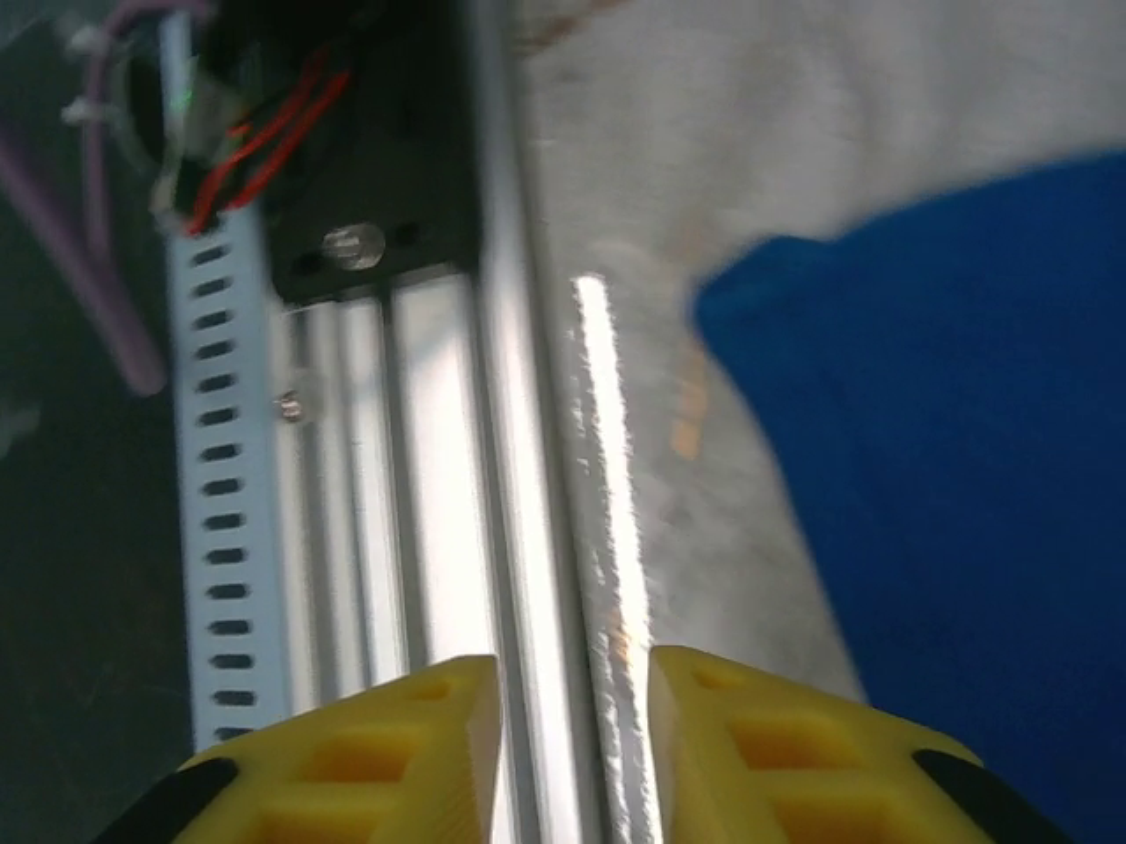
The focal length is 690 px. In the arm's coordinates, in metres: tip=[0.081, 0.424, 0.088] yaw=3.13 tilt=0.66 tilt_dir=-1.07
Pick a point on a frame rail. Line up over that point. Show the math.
Frame rail: at (442, 493)
Where the gripper would land: (682, 608)
Offset right in the picture ≈ -0.065 m
Offset up in the picture ≈ 0.028 m
Picture right, in the arm's axes = (cos(yaw), sin(yaw)) = (cos(3.13), sin(3.13)) = (-1.000, 0.012)
Picture up, in the arm's axes = (-sin(yaw), cos(yaw)) = (-0.012, -1.000)
Move = offset right · picture right + offset up · picture up = -0.065 · (-1.000, 0.012) + 0.028 · (-0.012, -1.000) = (0.065, -0.029) m
New position = tip + move = (0.081, 0.424) + (0.065, -0.029) = (0.146, 0.395) m
Distance to move = √(0.065² + (-0.029)²) = 0.071 m
Lined up before the move (within 0.02 m)? 0.071 ≥ 0.02, so no
